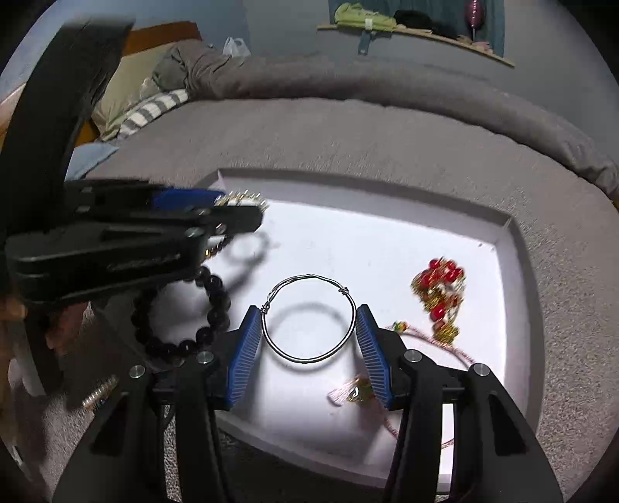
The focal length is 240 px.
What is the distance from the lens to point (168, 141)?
44.1 cm

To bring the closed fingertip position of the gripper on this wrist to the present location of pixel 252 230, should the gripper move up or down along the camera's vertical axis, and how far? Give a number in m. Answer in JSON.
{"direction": "up", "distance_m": 0.052}

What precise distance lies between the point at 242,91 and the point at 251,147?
42.1cm

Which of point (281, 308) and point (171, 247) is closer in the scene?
point (171, 247)

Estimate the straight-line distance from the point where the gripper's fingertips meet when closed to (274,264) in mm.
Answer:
63

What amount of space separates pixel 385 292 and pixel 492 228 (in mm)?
115

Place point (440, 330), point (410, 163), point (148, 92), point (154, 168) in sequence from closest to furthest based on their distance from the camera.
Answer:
point (440, 330)
point (410, 163)
point (154, 168)
point (148, 92)

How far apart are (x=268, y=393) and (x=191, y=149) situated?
42.1cm

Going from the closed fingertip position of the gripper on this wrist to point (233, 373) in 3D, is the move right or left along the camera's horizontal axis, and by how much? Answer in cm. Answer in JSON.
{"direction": "left", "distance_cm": 2.6}

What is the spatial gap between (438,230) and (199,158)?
35.7 centimetres

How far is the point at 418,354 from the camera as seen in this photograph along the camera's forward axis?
0.075 metres

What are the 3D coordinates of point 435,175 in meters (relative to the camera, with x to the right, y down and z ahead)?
(0.161, -0.098, 0.254)

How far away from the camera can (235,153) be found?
0.332 meters

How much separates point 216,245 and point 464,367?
21.1cm

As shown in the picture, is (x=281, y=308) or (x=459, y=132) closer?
(x=281, y=308)

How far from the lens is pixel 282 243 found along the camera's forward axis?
19.4cm

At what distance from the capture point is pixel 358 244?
0.605 ft

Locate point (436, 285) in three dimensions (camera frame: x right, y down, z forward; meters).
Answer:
(0.087, 0.021, 0.142)

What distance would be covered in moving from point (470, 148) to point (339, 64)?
399mm

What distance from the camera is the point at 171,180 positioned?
0.302m

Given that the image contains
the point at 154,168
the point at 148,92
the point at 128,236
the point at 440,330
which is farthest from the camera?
the point at 148,92

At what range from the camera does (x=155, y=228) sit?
75 millimetres

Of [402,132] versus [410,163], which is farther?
[402,132]

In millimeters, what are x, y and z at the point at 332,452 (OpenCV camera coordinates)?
(14, 104, 92)

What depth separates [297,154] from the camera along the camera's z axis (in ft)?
1.011

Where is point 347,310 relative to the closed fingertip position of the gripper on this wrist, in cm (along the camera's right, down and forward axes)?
(2.5, 0.0, 2.0)

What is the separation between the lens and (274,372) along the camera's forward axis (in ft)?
0.414
